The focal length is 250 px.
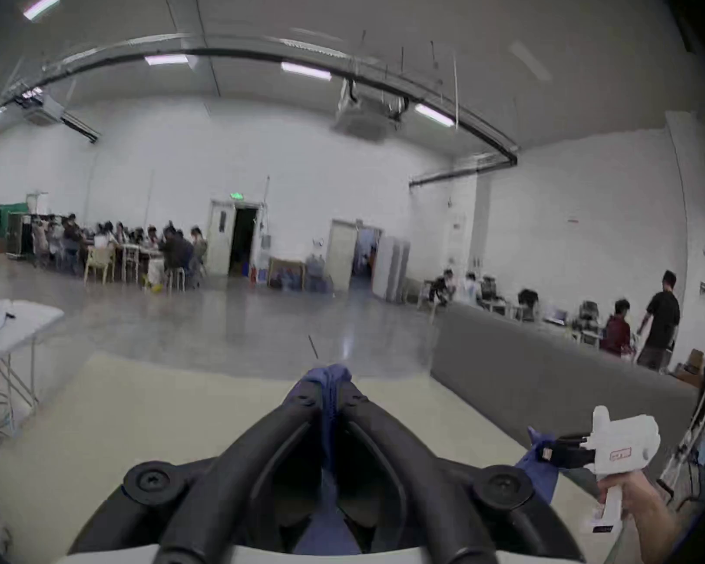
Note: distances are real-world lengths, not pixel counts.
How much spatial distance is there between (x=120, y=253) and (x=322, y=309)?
15.071 feet

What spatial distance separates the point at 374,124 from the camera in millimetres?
3482

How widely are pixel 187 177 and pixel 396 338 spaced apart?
22.151ft

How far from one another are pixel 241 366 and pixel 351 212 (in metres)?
6.205

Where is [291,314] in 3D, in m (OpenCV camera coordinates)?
(-1.080, 0.582, 4.291)

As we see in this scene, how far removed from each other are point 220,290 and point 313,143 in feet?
16.566

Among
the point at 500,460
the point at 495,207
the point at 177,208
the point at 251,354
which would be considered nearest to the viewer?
the point at 500,460

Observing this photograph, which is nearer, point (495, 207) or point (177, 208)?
point (177, 208)

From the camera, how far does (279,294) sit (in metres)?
5.679

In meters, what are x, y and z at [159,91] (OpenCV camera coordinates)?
(-5.605, -5.770, 4.291)

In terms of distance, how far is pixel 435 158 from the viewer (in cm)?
814.7

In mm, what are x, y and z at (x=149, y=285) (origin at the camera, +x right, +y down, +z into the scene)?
(-3720, 75, 3522)

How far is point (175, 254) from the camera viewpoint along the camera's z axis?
366.5cm

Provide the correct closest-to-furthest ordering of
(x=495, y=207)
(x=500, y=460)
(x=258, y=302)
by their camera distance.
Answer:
1. (x=500, y=460)
2. (x=258, y=302)
3. (x=495, y=207)

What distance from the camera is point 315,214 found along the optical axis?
703.2cm

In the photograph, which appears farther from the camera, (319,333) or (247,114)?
(247,114)

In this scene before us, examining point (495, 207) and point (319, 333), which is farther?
point (495, 207)

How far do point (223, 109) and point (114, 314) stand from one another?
6492mm

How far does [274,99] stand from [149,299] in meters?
6.382

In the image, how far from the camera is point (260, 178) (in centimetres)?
629.9

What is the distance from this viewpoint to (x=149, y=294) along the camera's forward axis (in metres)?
3.332

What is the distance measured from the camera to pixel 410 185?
7980mm

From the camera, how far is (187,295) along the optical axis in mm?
3947
